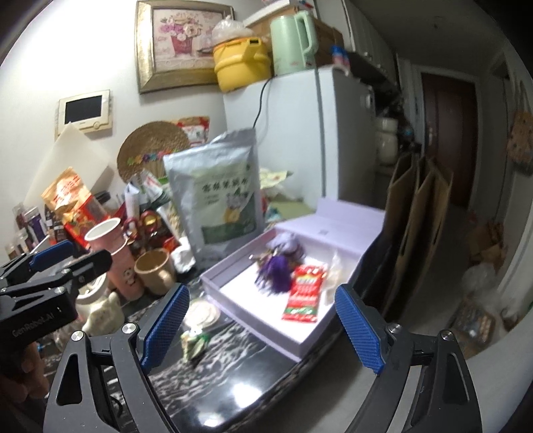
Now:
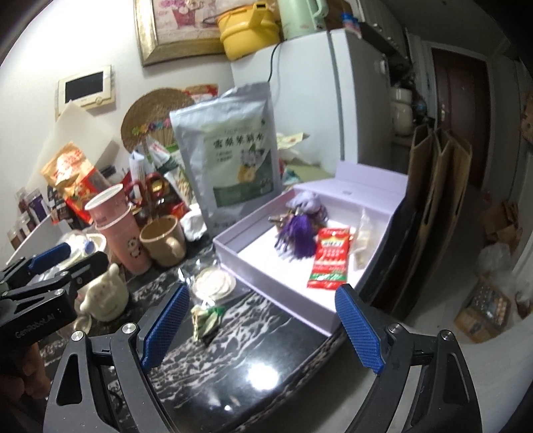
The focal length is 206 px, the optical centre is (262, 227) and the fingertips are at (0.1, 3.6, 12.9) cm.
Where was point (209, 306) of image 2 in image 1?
[196, 333]
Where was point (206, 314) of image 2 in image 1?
[194, 340]
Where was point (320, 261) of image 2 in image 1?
[294, 297]
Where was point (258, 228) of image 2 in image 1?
[240, 265]
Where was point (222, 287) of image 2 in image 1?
[208, 317]
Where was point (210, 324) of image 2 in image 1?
[198, 348]
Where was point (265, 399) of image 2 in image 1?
[243, 411]
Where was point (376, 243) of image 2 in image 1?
[345, 281]
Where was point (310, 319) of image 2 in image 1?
[283, 347]
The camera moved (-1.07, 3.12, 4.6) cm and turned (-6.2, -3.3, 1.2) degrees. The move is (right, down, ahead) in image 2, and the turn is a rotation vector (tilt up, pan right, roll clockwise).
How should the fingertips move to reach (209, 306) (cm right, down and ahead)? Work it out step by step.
Same point in image 1: (196, 333)
Lens distortion: too large to triangulate
Depth by eye ≈ 26.7 cm
Right of the camera ≈ -7.5 cm
Down from the camera ≈ 11.1 cm
Offset = (right, down, depth) - fingertips = (-7.5, 11.1, 26.7) - (0.1, 3.6, 12.9) = (-7.6, 7.5, 13.8) cm
Between the fingers? no
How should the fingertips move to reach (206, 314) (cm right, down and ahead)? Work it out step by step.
Same point in image 1: (194, 340)
Lens distortion: too large to triangulate
Depth by eye ≈ 25.2 cm
Right of the camera ≈ -7.6 cm
Down from the camera ≈ 11.7 cm
Offset = (right, down, depth) - fingertips = (-7.6, 11.7, 25.2) - (0.1, 3.6, 12.9) = (-7.7, 8.1, 12.3) cm
Between the fingers? no
